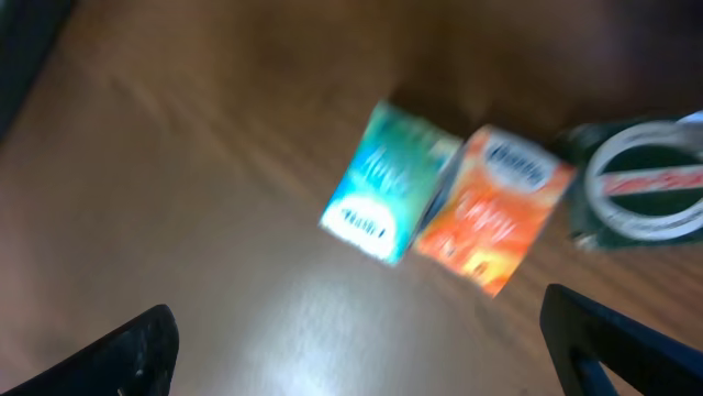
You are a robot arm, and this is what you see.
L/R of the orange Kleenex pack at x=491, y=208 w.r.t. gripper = right
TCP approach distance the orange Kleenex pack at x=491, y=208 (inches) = 3.4
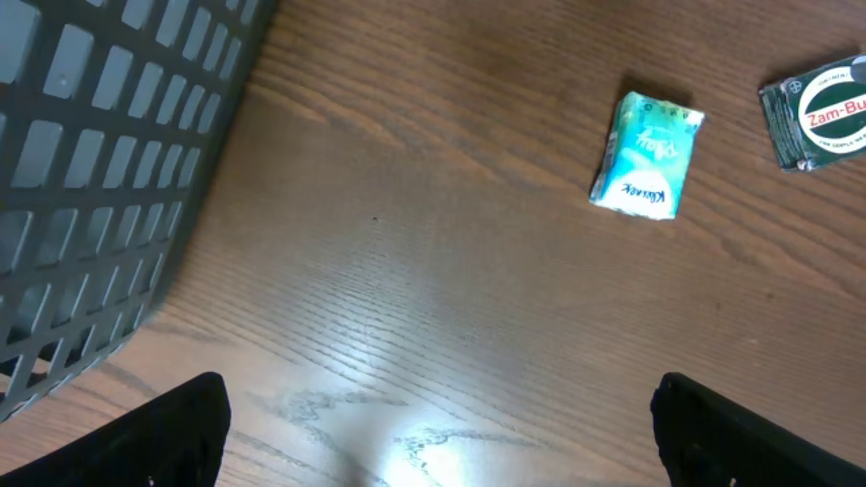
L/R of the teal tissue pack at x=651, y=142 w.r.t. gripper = right
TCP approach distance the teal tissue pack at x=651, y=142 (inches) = 8.3
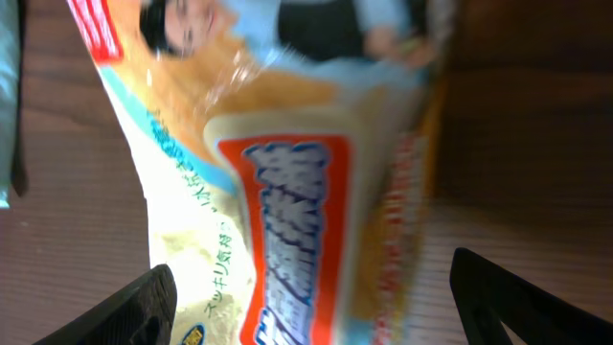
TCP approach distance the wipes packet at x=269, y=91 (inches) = 0.4
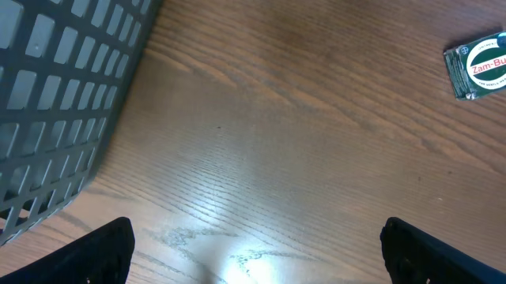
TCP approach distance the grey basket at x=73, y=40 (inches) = 4.9
